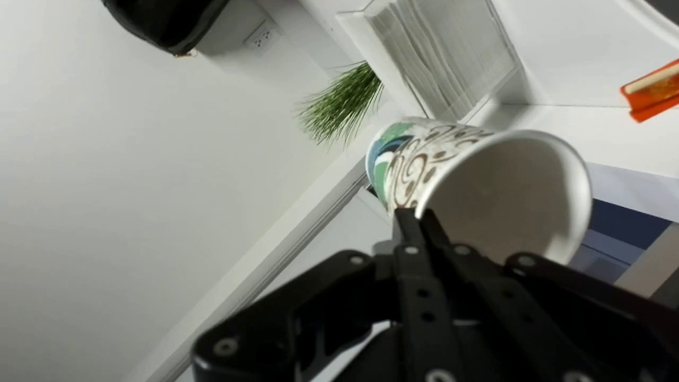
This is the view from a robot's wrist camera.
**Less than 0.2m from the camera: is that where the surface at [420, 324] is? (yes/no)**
yes

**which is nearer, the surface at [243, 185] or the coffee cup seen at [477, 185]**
coffee cup seen at [477, 185]

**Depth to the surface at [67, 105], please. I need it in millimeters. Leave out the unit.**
1122

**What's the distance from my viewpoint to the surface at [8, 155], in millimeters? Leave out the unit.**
1102

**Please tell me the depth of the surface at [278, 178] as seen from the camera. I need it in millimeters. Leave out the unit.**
1377

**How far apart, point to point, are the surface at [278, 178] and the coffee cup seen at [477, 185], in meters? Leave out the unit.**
1.198

